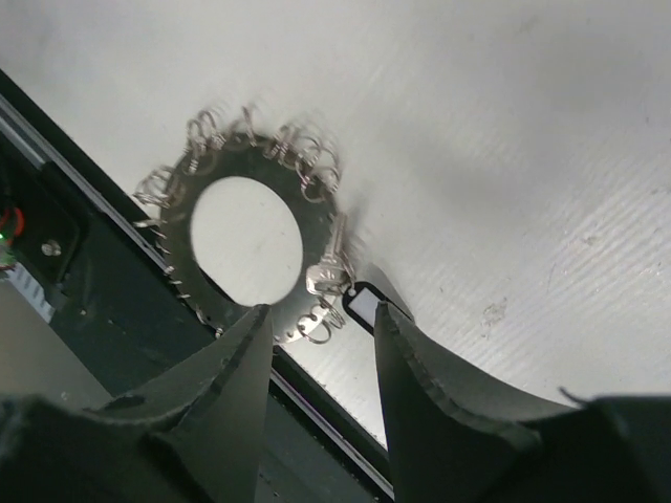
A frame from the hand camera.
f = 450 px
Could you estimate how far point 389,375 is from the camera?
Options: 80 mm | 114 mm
114 mm

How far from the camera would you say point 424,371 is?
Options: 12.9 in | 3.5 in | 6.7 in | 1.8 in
3.5 in

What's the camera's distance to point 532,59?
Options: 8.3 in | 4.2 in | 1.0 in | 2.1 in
8.3 in

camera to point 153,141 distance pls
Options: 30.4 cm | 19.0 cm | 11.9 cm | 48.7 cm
30.4 cm

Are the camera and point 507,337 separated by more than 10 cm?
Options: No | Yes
Yes

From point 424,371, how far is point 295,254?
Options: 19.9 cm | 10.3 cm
19.9 cm

